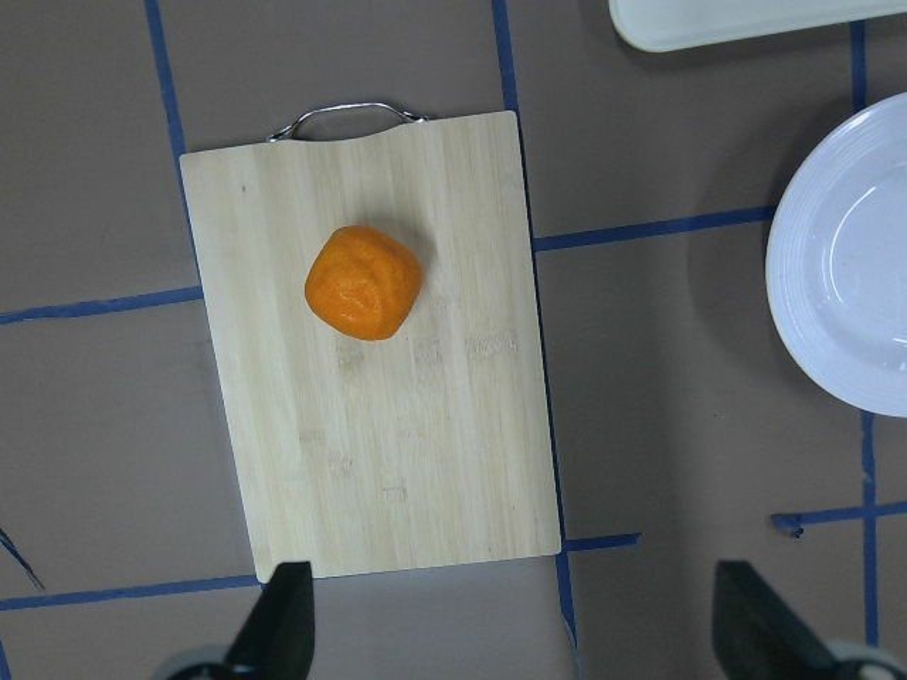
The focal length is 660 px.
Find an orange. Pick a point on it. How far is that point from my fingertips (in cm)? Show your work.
Where the fingertips would meet: at (508, 578), depth ≈ 16.0 cm
Orange: at (363, 282), depth ≈ 40.6 cm
Forward = object depth - fingertip depth = 40.6 - 16.0 = 24.6 cm
Right of the fingertips ≈ -7.0 cm
Down from the fingertips ≈ -9.5 cm
Total distance = sqrt(forward^2 + right^2 + down^2) = sqrt(24.6^2 + (-7.0)^2 + (-9.5)^2) = 27.3 cm
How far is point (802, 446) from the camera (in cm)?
49.7
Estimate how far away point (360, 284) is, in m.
0.406
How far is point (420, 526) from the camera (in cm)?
50.5
